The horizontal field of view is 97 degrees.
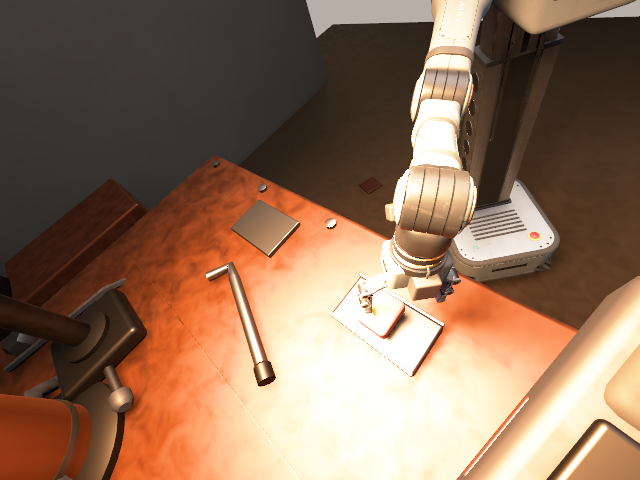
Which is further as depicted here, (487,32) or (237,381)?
(487,32)

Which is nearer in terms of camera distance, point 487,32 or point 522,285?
point 487,32

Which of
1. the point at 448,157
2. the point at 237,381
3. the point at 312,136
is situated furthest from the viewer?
the point at 312,136

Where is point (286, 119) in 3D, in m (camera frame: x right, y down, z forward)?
(-0.333, -1.199, 2.803)

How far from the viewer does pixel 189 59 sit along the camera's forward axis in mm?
1997

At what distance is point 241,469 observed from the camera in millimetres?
475

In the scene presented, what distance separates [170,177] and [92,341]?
1872mm

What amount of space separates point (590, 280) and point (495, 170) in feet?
2.24

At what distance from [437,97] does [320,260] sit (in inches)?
15.55

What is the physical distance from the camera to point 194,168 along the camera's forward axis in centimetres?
234.7

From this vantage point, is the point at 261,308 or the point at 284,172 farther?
the point at 284,172

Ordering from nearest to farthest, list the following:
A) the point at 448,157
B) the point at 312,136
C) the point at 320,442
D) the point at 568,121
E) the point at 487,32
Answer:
1. the point at 448,157
2. the point at 320,442
3. the point at 487,32
4. the point at 568,121
5. the point at 312,136

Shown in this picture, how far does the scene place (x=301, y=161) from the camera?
2.37 meters

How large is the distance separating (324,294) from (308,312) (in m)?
0.05

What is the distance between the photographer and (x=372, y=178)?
1986mm

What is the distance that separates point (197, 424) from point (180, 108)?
86.18 inches

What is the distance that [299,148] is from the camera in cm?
248.4

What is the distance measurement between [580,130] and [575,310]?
118.5cm

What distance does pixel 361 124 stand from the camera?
7.883ft

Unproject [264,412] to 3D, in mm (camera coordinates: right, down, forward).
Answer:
(-101, 314, 514)

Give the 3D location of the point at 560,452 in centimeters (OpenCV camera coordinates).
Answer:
(22.8, 20.2, 26.7)

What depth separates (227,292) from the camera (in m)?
0.69

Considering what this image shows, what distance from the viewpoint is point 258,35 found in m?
2.27
